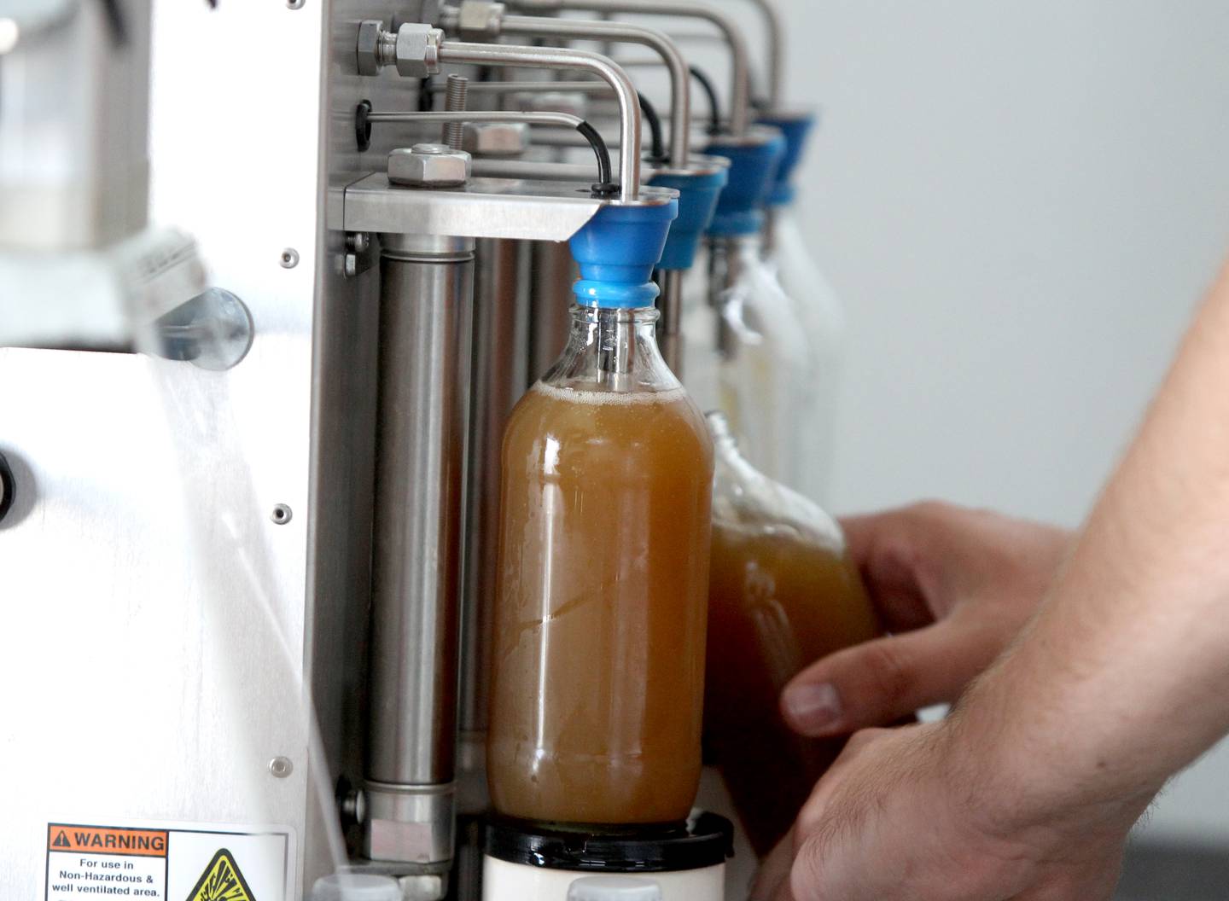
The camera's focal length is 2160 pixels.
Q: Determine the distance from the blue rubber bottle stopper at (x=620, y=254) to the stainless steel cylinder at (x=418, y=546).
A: 0.139 m
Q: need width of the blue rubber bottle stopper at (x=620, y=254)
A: 0.036 m
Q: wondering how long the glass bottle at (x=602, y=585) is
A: 0.198 m
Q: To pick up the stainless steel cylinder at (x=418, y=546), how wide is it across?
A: 0.033 m
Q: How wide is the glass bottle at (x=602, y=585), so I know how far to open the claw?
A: 0.080 m
